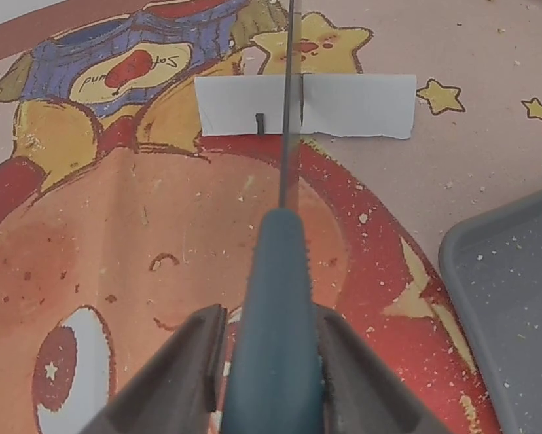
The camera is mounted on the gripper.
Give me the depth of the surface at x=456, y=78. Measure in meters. 0.187 m
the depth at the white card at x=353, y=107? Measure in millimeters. 164 mm
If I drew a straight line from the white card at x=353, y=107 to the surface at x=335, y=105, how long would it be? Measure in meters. 0.010 m
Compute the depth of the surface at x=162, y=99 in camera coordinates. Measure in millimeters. 206 mm
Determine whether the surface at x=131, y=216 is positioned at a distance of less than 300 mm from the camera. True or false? True
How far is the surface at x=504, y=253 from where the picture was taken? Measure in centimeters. 13.5 cm
